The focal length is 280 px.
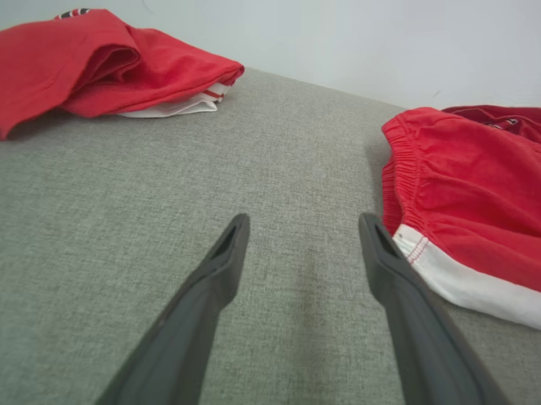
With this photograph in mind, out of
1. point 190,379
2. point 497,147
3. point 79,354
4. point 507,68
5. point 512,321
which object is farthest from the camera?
point 507,68

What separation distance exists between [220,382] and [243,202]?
9.2 centimetres

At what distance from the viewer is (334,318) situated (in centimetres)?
13.2

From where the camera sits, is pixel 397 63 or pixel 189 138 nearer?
pixel 189 138

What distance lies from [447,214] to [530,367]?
0.092 meters

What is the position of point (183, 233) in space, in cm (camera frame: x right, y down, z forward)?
(-4.6, 1.6, 15.1)

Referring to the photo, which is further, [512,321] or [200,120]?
[200,120]

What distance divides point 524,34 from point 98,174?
0.666m

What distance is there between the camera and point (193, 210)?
162 millimetres

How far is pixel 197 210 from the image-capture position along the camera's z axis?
16.2 cm

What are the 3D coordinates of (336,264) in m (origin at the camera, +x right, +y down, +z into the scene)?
(0.036, 0.034, 0.150)

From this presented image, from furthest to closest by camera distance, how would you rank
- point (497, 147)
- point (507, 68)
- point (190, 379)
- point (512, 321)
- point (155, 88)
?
1. point (507, 68)
2. point (155, 88)
3. point (497, 147)
4. point (512, 321)
5. point (190, 379)

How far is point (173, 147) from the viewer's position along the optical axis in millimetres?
195

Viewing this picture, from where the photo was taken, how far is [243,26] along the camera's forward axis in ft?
1.562

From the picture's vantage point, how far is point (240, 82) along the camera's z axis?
0.976 ft

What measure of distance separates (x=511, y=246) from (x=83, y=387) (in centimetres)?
22.1

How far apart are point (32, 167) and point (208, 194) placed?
0.102 meters

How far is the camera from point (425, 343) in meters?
0.058

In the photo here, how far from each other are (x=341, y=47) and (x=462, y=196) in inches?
16.55

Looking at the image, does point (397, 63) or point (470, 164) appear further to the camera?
point (397, 63)

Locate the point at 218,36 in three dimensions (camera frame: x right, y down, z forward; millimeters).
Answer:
(-94, -300, 492)

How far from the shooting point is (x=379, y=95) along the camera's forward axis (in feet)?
1.711

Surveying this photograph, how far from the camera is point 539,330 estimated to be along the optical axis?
0.140 meters
